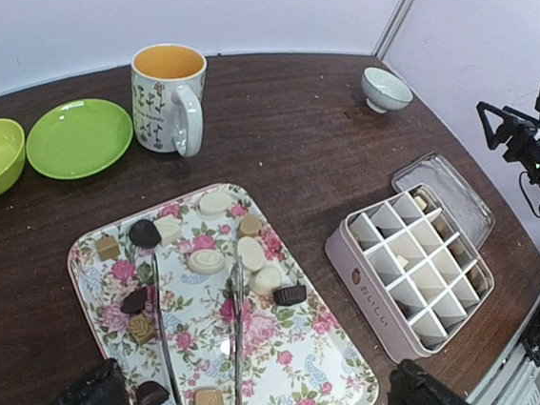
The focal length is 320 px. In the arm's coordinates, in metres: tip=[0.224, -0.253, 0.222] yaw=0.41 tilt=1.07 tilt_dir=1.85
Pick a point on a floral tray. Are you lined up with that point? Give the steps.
Floral tray: pixel (323, 370)
Going straight down, the gripper lands at: (206, 402)
Gap right in the picture ≈ 0.116 m
Gap up in the picture ≈ 0.036 m
Picture right, in the arm's axes = (cos(yaw), sin(yaw)) = (cos(0.41), sin(0.41)) = (0.917, 0.399)
Picture up, in the arm's axes = (-sin(yaw), cos(yaw)) = (-0.399, 0.917)
Move = gap right · picture right + gap up · picture up = 0.116 · (0.917, 0.399) + 0.036 · (-0.399, 0.917) = (0.092, 0.079) m
Target = tip + move = (0.224, -0.253) + (0.092, 0.079) = (0.316, -0.174) m
Length of the move = √(0.092² + 0.079²) = 0.121 m
Lined up (within 0.02 m)? 0.121 ≥ 0.02, so no
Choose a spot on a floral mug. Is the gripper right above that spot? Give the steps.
Floral mug: pixel (167, 98)
Going straight down, the gripper lands at: (206, 402)
Gap right in the picture ≈ -0.080 m
Gap up in the picture ≈ 0.285 m
Picture right, in the arm's axes = (cos(yaw), sin(yaw)) = (cos(0.41), sin(0.41)) = (0.917, 0.399)
Picture up, in the arm's axes = (-sin(yaw), cos(yaw)) = (-0.399, 0.917)
Move = gap right · picture right + gap up · picture up = -0.080 · (0.917, 0.399) + 0.285 · (-0.399, 0.917) = (-0.187, 0.229) m
Target = tip + move = (0.224, -0.253) + (-0.187, 0.229) = (0.037, -0.024) m
Length of the move = √((-0.187)² + 0.229²) = 0.296 m
Lined up (within 0.02 m)? 0.296 ≥ 0.02, so no
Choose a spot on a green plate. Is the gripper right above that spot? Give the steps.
Green plate: pixel (80, 134)
Going straight down, the gripper lands at: (206, 402)
Gap right in the picture ≈ -0.208 m
Gap up in the picture ≈ 0.304 m
Picture right, in the arm's axes = (cos(yaw), sin(yaw)) = (cos(0.41), sin(0.41)) = (0.917, 0.399)
Picture up, in the arm's axes = (-sin(yaw), cos(yaw)) = (-0.399, 0.917)
Move = gap right · picture right + gap up · picture up = -0.208 · (0.917, 0.399) + 0.304 · (-0.399, 0.917) = (-0.312, 0.196) m
Target = tip + move = (0.224, -0.253) + (-0.312, 0.196) = (-0.088, -0.057) m
Length of the move = √((-0.312)² + 0.196²) = 0.368 m
Lined up (within 0.02 m)? 0.368 ≥ 0.02, so no
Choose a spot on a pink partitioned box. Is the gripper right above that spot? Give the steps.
Pink partitioned box: pixel (361, 285)
Going straight down, the gripper lands at: (206, 402)
Gap right in the picture ≈ 0.159 m
Gap up in the picture ≈ 0.125 m
Picture right, in the arm's axes = (cos(yaw), sin(yaw)) = (cos(0.41), sin(0.41)) = (0.917, 0.399)
Picture up, in the arm's axes = (-sin(yaw), cos(yaw)) = (-0.399, 0.917)
Move = gap right · picture right + gap up · picture up = 0.159 · (0.917, 0.399) + 0.125 · (-0.399, 0.917) = (0.096, 0.178) m
Target = tip + move = (0.224, -0.253) + (0.096, 0.178) = (0.320, -0.075) m
Length of the move = √(0.096² + 0.178²) = 0.202 m
Lined up (within 0.02 m)? 0.202 ≥ 0.02, so no
